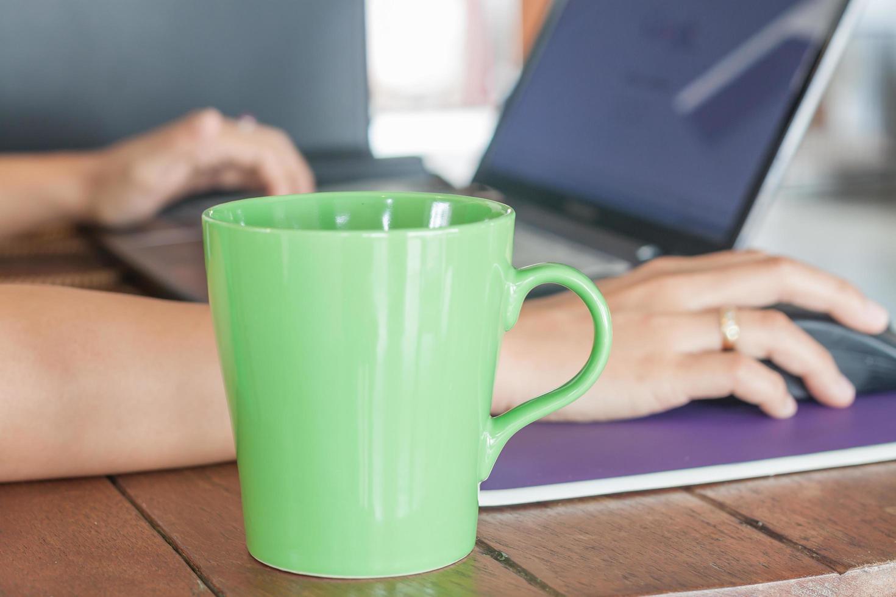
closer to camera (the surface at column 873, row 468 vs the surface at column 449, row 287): the surface at column 449, row 287
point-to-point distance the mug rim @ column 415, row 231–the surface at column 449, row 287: 1.9 cm
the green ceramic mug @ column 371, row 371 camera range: 41.5 cm
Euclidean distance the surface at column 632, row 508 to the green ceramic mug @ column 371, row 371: 11.1 cm
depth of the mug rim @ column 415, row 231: 40.9 cm
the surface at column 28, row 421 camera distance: 49.6 cm
